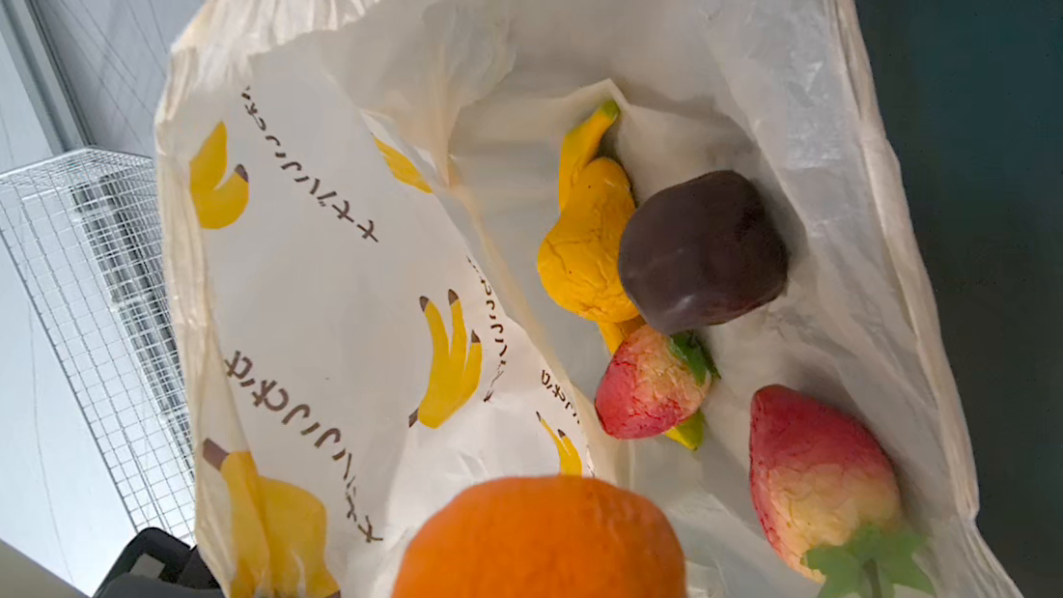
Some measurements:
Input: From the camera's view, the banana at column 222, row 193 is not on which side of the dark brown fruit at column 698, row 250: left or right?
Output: right
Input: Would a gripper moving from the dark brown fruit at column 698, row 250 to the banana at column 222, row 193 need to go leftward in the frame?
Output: yes
